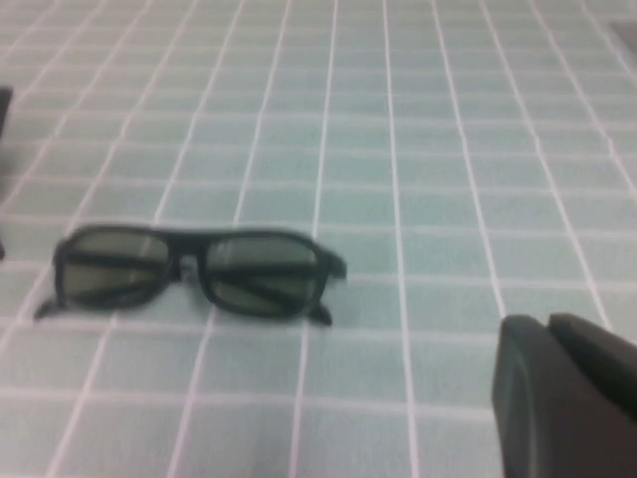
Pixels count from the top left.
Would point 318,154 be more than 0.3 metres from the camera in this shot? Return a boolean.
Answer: true
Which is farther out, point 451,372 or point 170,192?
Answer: point 170,192
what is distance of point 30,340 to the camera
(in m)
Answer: about 0.331 metres
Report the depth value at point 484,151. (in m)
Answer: about 0.485 metres
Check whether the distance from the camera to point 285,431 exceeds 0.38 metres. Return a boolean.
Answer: false
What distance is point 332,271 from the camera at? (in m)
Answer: about 0.367 metres
